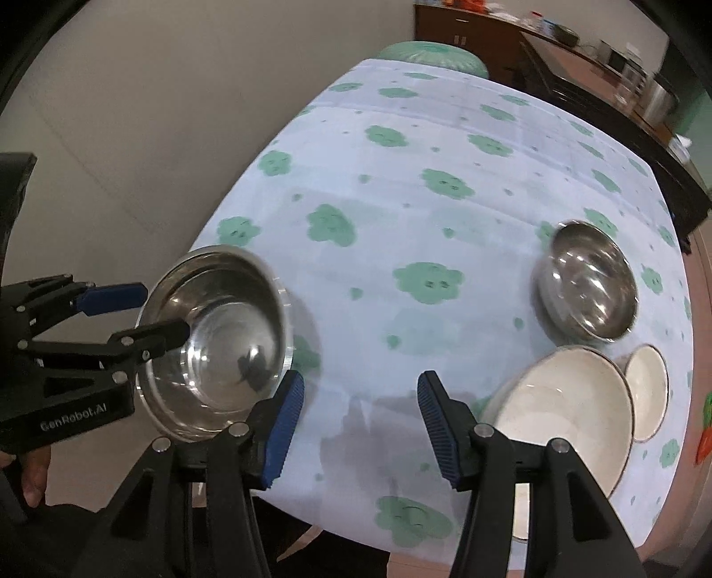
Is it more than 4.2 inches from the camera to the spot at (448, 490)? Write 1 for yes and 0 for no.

1

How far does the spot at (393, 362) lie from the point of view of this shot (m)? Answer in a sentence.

The camera is separated from the spot at (393, 362) by 0.238 metres.

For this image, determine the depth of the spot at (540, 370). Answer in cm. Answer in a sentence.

The distance from the camera to the spot at (540, 370) is 16.4 centimetres.

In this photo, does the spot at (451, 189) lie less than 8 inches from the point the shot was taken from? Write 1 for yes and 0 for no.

0

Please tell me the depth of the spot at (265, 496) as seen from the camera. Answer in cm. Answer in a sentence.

The range from the camera to the spot at (265, 496) is 19.2 centimetres.

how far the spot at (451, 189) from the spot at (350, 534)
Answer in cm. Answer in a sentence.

distance from the spot at (451, 189) to the spot at (350, 534) is roughly 37.4 centimetres

